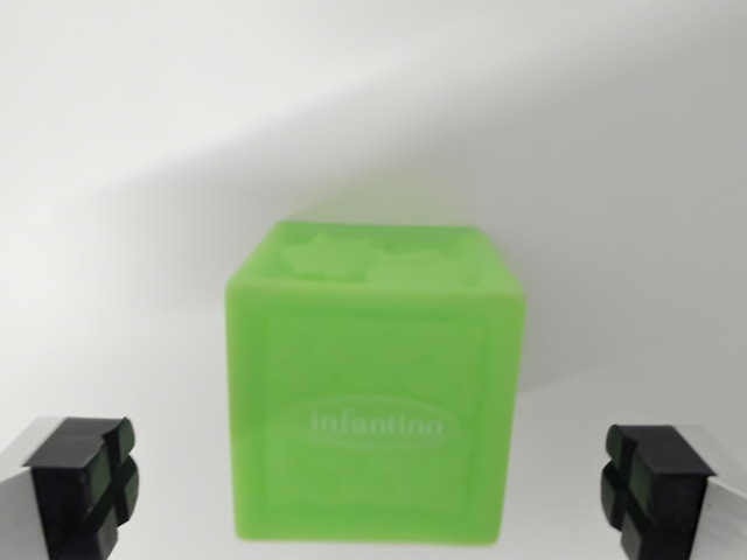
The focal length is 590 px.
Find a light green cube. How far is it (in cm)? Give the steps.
Pixel: (375, 335)
Endpoints: (229, 379), (516, 386)
Size in the image = sqrt((516 - 229)**2 + (386 - 379)**2) = 287 px
Physical size ~ 5.2 cm
Depth = focal length * physical size / size in the image = 590 * 5.2 / 287 = 10.7 cm
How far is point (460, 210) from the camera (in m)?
0.151
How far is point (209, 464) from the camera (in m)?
0.172
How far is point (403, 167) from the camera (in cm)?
14.8
